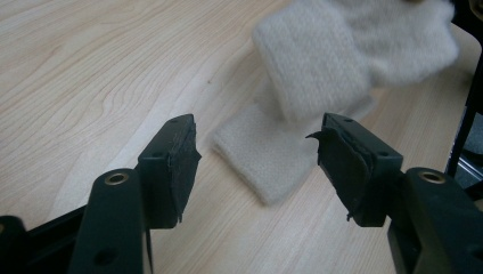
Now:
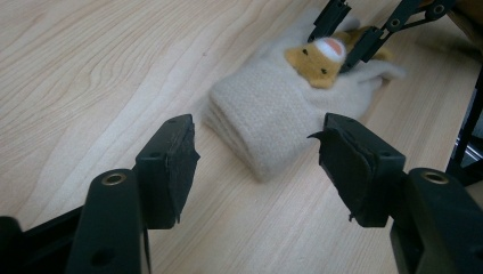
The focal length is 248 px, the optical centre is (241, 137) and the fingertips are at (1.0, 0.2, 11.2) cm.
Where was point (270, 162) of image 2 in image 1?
[273, 186]
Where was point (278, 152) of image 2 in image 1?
[281, 177]
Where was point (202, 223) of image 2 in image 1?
[208, 244]
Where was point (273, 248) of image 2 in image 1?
[276, 268]
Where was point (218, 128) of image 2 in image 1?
[225, 154]
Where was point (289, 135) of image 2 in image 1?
[291, 161]
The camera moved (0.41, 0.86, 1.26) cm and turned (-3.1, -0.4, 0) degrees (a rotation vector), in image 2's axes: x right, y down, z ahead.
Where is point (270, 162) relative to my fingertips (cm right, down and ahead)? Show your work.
In image 1: (273, 186)
Lens distortion: small
Without the rotation = (273, 186) rotated by (3.1, 0.4, 0) degrees = (274, 172)
Disparity in y = 172 - 162 = 10 px
Pixels from centre = 172 - 137 = 35 px
Depth = (focal length * move down - pixels from centre * move ahead) / disparity = (248 * 0.86 - 35 * 1.26) / 10 = (213.28 - 44.1) / 10 = 169.18 / 10 = 16.9 cm
Right of the camera = (x - centre x) * depth / focal length = (270 - 241) * 16.9 / 248 = 2.0 cm
Down from the camera = (y - centre y) * depth / focal length = (162 - 137) * 16.9 / 248 = 1.7 cm
From the fingertips = (right, down, depth) - fingertips = (2.0, 1.7, 16.9) - (1.0, 0.2, 11.2) = (1.0, 1.5, 5.7) cm
Between the fingers? no
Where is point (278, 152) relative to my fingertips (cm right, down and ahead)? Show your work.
In image 1: (281, 177)
Lens distortion: small
Without the rotation = (281, 177) rotated by (3.1, 0.4, 0) degrees = (282, 163)
Disparity in y = 163 - 152 = 11 px
Pixels from centre = 163 - 137 = 26 px
Depth = (focal length * move down - pixels from centre * move ahead) / disparity = (248 * 0.86 - 26 * 1.26) / 11 = (213.28 - 32.76) / 11 = 180.52 / 11 = 16.4 cm
Right of the camera = (x - centre x) * depth / focal length = (278 - 241) * 16.4 / 248 = 2.4 cm
Down from the camera = (y - centre y) * depth / focal length = (152 - 137) * 16.4 / 248 = 1.0 cm
From the fingertips = (right, down, depth) - fingertips = (2.4, 1.0, 16.4) - (1.0, 0.2, 11.2) = (1.4, 0.8, 5.2) cm
Between the fingers? no
